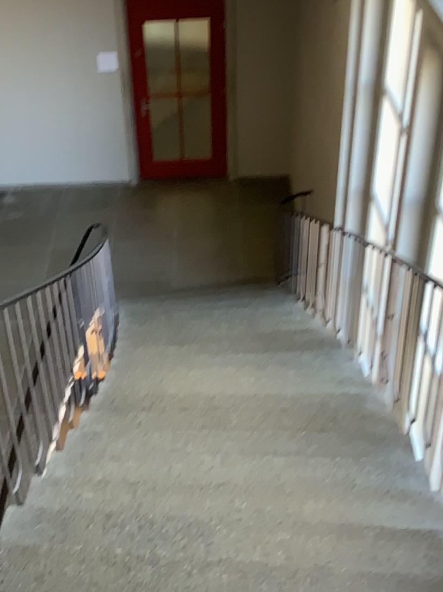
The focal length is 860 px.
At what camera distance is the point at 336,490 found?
3420 mm

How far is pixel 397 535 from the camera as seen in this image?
304 centimetres

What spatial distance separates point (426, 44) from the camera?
4.64m

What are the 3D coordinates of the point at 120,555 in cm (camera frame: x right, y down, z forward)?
(-33, 84, 281)

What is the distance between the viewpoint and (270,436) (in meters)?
4.00

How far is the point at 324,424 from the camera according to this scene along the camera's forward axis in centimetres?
417

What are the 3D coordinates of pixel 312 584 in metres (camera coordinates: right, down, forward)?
(0.27, 0.87, 2.64)

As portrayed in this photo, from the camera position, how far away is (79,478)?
11.6ft

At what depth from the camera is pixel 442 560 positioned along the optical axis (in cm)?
286

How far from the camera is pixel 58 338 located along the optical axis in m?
3.97

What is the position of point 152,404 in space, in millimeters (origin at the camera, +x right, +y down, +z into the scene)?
(-352, 553, 4413)

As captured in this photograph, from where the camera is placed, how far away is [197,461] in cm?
370
